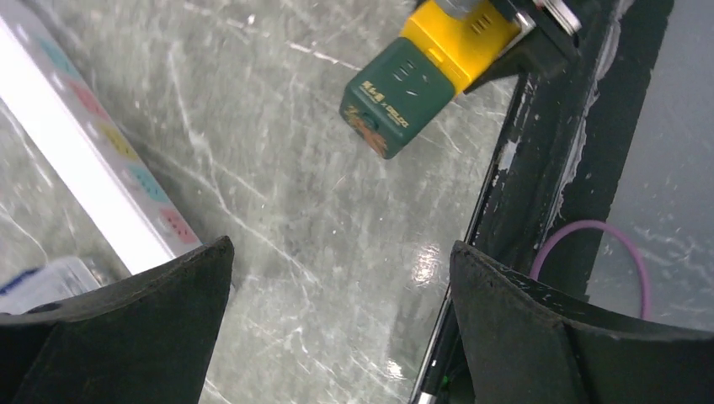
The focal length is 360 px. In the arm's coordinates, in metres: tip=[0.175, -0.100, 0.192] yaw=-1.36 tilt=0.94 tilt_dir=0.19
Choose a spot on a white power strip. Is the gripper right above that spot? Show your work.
White power strip: at (48, 97)
Where the gripper would land: (342, 234)
Offset right in the image ≈ -0.200 m
Offset up in the image ≈ 0.092 m
Image right, in the arm's axes = (cos(yaw), sin(yaw)) = (cos(-1.36), sin(-1.36)) = (0.209, -0.978)
Image up, in the arm's axes = (-sin(yaw), cos(yaw)) = (0.978, 0.209)
Move = offset right × image right + offset up × image up = -0.200 × (0.209, -0.978) + 0.092 × (0.978, 0.209) = (0.048, 0.215) m
New position = tip + move = (0.175, -0.100) + (0.048, 0.215) = (0.223, 0.115) m
Distance to move = √(0.048² + 0.215²) = 0.220 m
Lined up (within 0.02 m)? 0.220 ≥ 0.02, so no
